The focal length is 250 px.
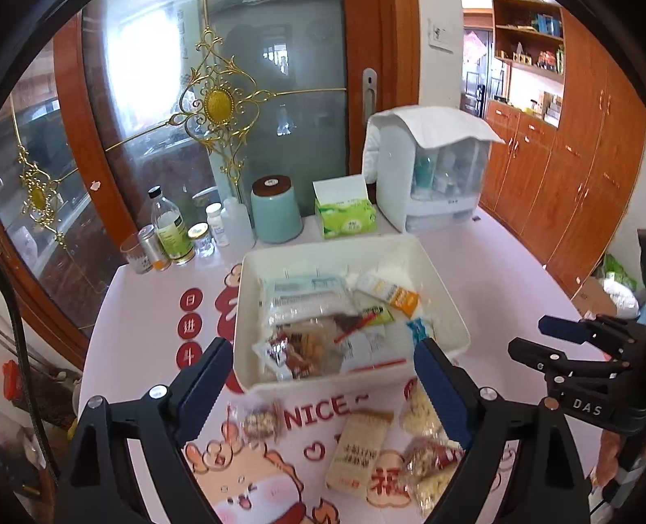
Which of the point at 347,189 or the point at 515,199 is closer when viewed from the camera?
the point at 347,189

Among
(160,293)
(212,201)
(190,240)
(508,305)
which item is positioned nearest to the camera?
(508,305)

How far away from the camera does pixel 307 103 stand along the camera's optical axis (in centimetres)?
49.3

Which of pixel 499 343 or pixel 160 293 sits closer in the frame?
pixel 499 343

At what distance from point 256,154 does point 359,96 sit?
0.283 m

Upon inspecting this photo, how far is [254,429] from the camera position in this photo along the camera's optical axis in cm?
26.2

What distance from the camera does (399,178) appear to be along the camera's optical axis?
495 millimetres

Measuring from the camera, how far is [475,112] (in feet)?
6.585

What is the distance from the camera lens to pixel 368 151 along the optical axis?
53.8 centimetres

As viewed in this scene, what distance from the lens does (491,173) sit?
1.721 metres

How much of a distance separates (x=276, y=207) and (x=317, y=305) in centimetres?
24.5

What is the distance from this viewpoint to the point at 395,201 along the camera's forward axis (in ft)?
1.763

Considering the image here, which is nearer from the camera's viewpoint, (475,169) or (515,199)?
(475,169)

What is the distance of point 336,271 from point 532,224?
1.903m

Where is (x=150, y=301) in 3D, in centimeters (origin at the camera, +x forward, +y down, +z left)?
(46.0, 8.4, 38.8)

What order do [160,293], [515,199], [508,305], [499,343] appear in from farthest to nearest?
[515,199], [160,293], [508,305], [499,343]

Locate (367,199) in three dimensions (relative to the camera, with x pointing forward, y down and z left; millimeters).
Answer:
(574, -147, -105)

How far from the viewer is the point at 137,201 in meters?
0.494

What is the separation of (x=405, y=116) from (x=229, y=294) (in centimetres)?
47.9

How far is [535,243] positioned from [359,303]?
191.3 centimetres

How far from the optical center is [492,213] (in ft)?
6.019

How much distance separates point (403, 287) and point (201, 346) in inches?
15.28

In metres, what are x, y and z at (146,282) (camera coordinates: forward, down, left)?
(0.505, 0.045, 0.435)
